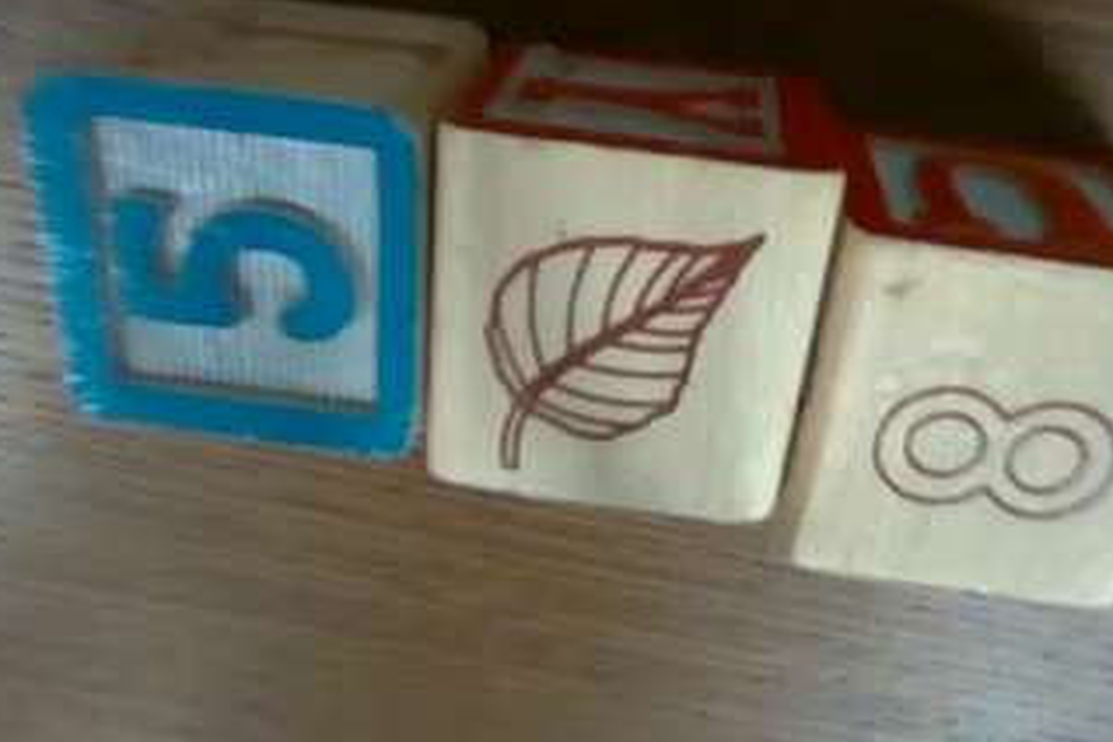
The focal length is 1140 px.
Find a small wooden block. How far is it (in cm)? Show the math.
Location: (638, 169)
Edges: (434, 261), (816, 304)
Size in the image = sqrt((816 - 434)^2 + (304 - 261)^2) = 384 px
Actual size ≈ 3.0 cm
Depth = focal length * actual size / size in the image = 1140 * 3.0 / 384 = 8.9 cm
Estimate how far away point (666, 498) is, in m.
0.095
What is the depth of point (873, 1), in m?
0.103
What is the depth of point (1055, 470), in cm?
9.1
